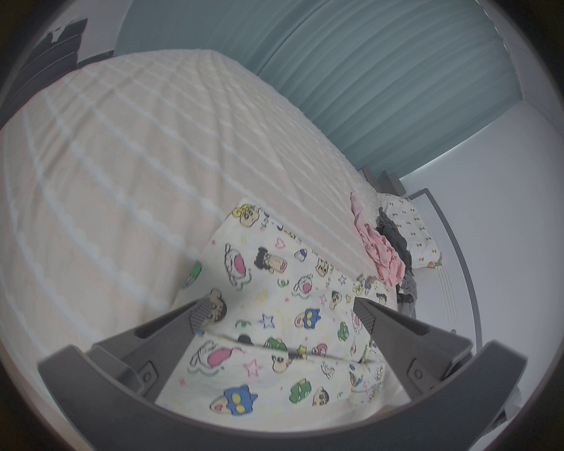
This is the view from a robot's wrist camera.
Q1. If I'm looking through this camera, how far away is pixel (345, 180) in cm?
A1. 75.0 cm.

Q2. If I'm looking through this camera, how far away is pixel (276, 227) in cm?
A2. 29.6 cm.

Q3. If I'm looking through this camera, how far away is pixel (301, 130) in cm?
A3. 67.4 cm.

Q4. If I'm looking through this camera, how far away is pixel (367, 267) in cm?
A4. 50.8 cm.

